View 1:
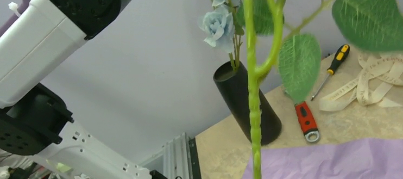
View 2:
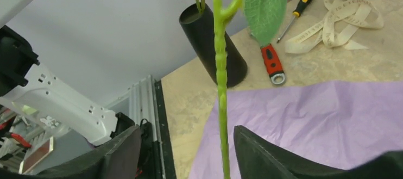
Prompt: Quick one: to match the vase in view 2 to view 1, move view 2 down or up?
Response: Down.

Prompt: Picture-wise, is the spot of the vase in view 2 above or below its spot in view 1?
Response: Above.

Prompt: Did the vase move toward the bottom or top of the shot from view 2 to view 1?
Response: Bottom.

